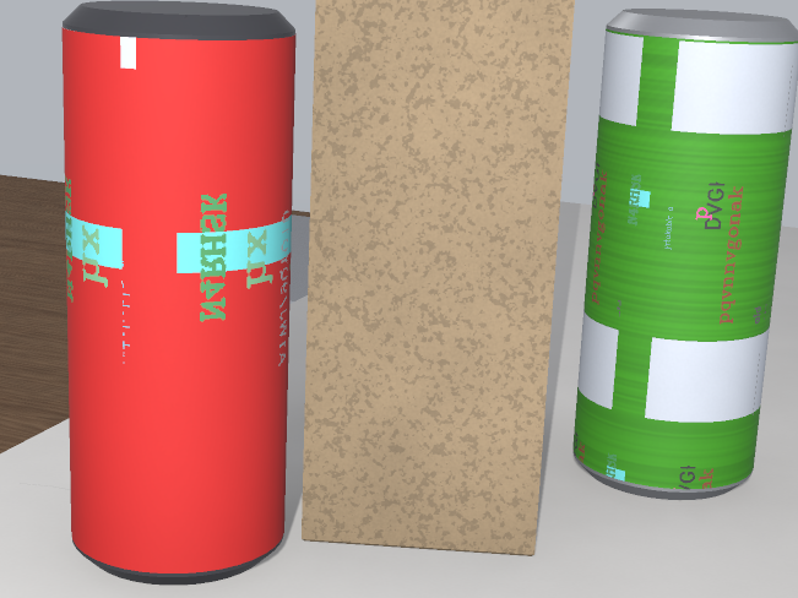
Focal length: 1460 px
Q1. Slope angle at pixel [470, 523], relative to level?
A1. 90 degrees

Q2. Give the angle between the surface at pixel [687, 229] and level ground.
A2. 90 degrees

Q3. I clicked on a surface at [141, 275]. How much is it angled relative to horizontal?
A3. 90 degrees

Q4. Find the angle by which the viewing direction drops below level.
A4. 15 degrees

